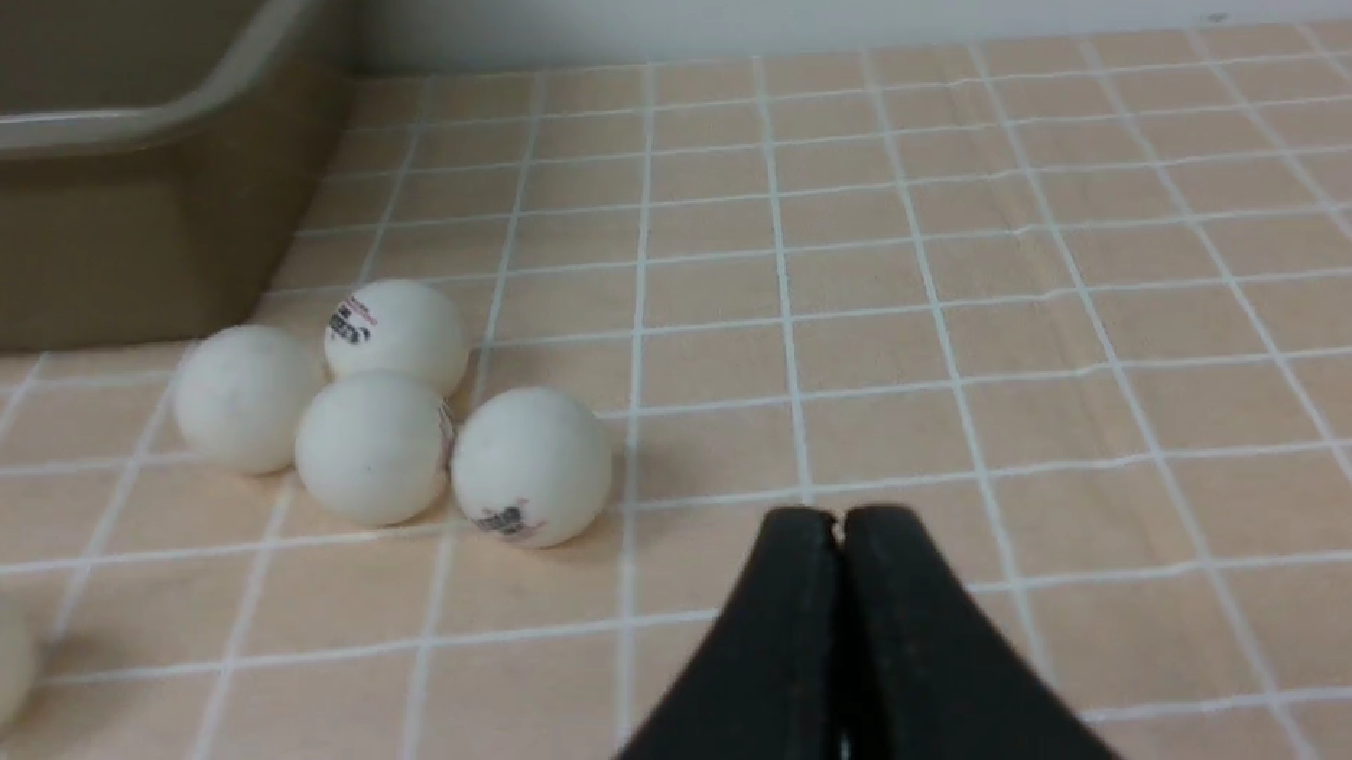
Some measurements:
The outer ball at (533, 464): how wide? about 4.1 cm
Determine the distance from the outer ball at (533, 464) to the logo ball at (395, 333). about 7.4 cm
